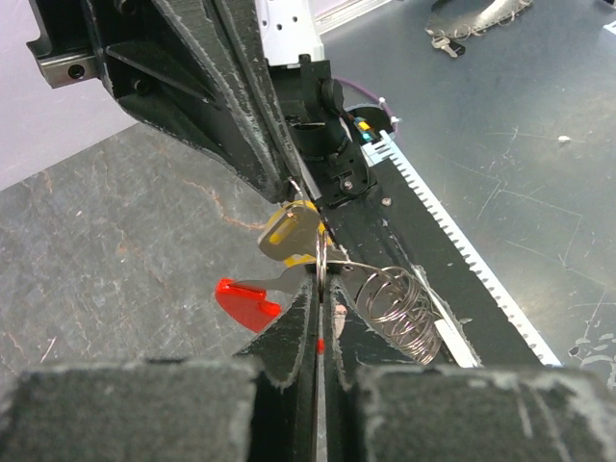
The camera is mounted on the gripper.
What's the depth of the point at [46, 328] in this frame? I need it in cm. Tell me briefly.
Depth: 55.0 cm.
Say the depth of the point at [20, 19]. I need it in cm. Tell me briefly.
Roughly 60.5 cm.
depth of the point at [61, 405]
I need it in cm. Tell me briefly.
Its depth is about 3.2 cm.
Measure the point at [497, 43] to the point at [169, 41], straight line. I need it in cm. Tell me briefly.
About 59.1 cm.
Estimate the camera's range to the point at [497, 43]. I need it in cm. Tell me briefly.
I'd say 59.3 cm.
How much distance lies between the point at [46, 328] and the point at [61, 405], point to point? I need it in cm. Tell me briefly.
Best guess: 61.9 cm.
Estimate, in the real 3D scene, the distance from the point at [20, 19] to the point at [203, 141]. I need it in cm. Tell me briefly.
About 63.7 cm, straight-line.
